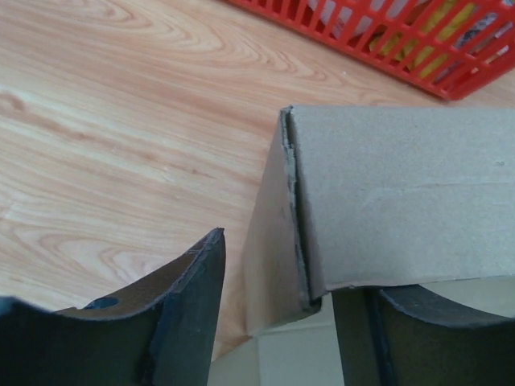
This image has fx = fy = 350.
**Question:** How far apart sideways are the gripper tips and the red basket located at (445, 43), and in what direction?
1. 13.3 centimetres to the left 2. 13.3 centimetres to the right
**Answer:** 2

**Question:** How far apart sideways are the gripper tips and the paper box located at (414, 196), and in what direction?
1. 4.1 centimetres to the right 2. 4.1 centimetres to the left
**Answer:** 1

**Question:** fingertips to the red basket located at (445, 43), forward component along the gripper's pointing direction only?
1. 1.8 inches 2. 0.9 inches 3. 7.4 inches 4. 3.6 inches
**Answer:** 3

